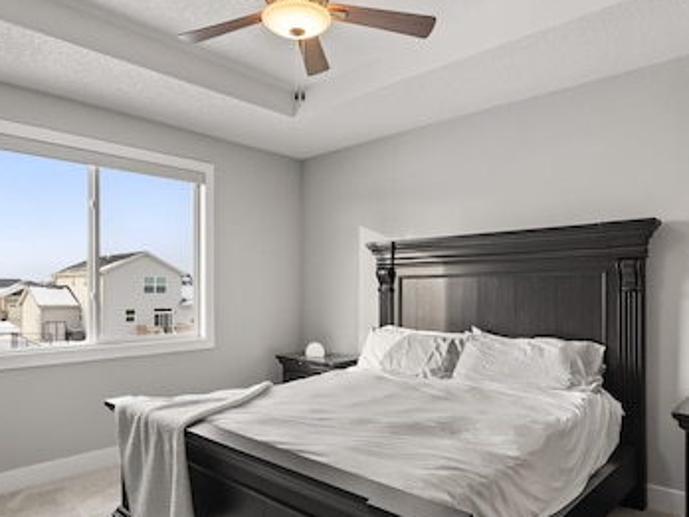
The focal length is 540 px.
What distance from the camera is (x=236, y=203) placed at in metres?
4.78

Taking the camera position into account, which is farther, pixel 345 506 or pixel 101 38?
pixel 101 38

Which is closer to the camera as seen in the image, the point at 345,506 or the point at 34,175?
the point at 345,506

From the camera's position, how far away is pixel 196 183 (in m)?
4.51

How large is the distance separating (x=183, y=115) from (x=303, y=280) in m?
1.97

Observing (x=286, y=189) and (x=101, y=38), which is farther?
(x=286, y=189)

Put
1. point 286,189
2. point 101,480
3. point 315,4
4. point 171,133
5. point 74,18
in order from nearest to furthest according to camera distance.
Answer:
point 315,4, point 74,18, point 101,480, point 171,133, point 286,189

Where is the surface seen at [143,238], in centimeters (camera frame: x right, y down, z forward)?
(-158, -15, 426)

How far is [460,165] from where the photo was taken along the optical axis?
13.6 ft

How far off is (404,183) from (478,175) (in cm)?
68

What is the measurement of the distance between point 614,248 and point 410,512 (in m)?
2.39

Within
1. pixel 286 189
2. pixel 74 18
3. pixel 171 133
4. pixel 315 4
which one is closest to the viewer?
pixel 315 4

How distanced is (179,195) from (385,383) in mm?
2384

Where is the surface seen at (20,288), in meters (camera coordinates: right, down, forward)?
(-2.17, 0.20, 3.60)

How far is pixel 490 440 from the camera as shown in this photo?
7.14 ft

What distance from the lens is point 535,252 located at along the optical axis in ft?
11.8

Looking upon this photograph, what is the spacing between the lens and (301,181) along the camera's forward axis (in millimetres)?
5385

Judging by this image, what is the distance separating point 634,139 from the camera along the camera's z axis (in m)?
3.35

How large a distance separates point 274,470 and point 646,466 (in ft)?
7.98

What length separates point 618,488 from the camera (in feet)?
9.39

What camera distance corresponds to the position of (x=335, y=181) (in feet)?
16.6

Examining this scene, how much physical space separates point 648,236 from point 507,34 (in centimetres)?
138

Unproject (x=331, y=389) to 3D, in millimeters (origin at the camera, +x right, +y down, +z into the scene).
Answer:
(-77, 759, 3104)
